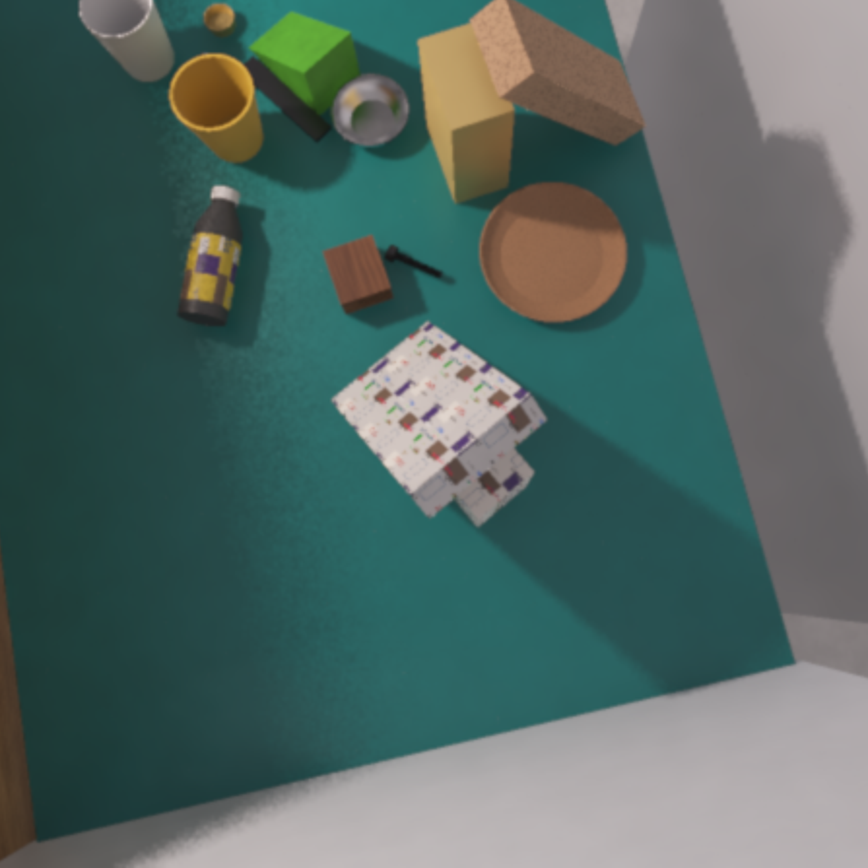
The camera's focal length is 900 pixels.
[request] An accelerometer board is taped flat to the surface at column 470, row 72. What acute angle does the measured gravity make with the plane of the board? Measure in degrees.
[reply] 90°.
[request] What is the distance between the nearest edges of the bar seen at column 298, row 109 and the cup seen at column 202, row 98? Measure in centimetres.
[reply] 2.8 centimeters.
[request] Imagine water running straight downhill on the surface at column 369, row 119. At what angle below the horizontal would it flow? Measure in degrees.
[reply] 0°.
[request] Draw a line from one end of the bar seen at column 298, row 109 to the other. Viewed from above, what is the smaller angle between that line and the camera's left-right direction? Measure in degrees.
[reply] 44°.
